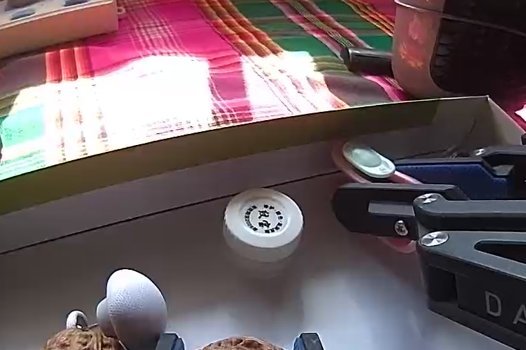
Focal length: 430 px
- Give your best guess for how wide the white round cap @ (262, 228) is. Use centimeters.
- 2.6 centimeters
